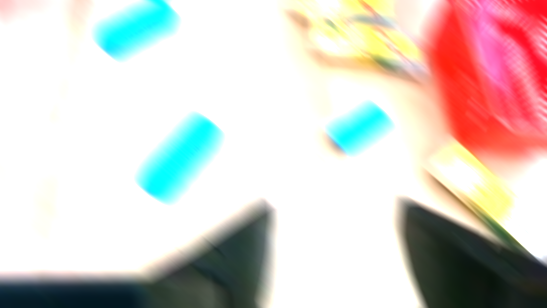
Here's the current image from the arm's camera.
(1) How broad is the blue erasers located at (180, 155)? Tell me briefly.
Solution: Close to 1 inch.
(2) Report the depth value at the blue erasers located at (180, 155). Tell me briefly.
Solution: 8 inches, roughly.
